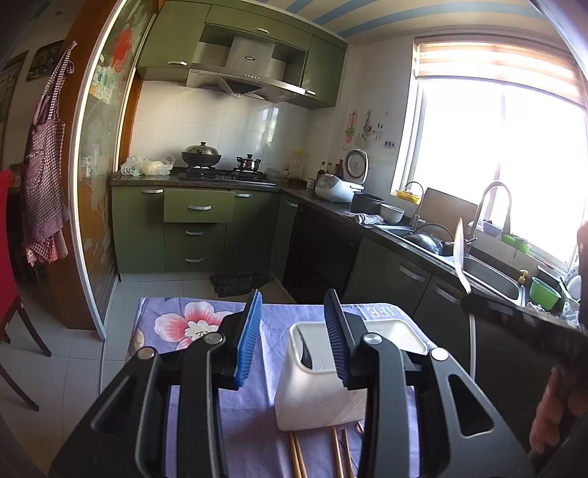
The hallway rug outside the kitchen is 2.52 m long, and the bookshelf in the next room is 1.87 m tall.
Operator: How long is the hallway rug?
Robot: 2.52 m
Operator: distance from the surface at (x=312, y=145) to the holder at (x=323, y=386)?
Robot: about 2.3 m
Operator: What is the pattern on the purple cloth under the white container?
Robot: Flowers
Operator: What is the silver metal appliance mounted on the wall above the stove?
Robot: It is a range hood.
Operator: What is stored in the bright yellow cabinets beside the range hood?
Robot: The cabinets beside the range hood are green, not yellow, and their doors are shut.
